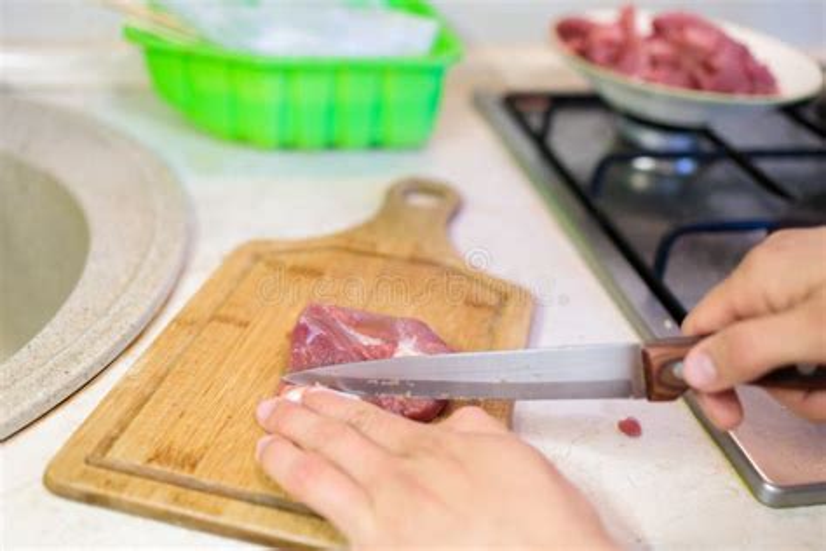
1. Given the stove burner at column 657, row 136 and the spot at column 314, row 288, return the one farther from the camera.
The stove burner at column 657, row 136.
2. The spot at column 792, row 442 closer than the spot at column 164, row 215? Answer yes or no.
Yes.
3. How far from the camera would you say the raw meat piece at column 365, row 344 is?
29.4 inches.
